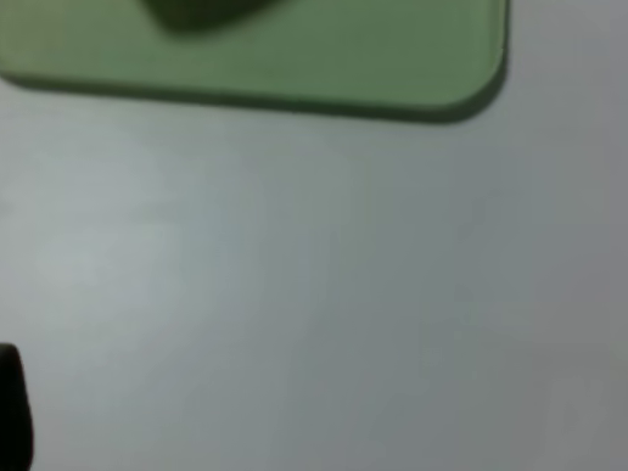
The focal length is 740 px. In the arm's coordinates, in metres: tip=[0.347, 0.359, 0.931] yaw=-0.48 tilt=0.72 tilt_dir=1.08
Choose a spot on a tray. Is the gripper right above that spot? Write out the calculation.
Tray: at (377, 18)
Where the gripper would land: (307, 428)
Error right in the picture ≈ 0.037 m
Error up in the picture ≈ 0.189 m
Picture right, in the arm's axes = (cos(yaw), sin(yaw)) = (cos(-0.48), sin(-0.48)) = (0.887, -0.462)
Picture up, in the arm's axes = (-sin(yaw), cos(yaw)) = (0.462, 0.887)
Move = error right × picture right + error up × picture up = 0.037 × (0.887, -0.462) + 0.189 × (0.462, 0.887) = (0.120, 0.151) m
Target = tip + move = (0.347, 0.359) + (0.120, 0.151) = (0.467, 0.510) m
Distance to move = √(0.120² + 0.151²) = 0.193 m
Lined up (within 0.02 m)? 0.193 ≥ 0.02, so no
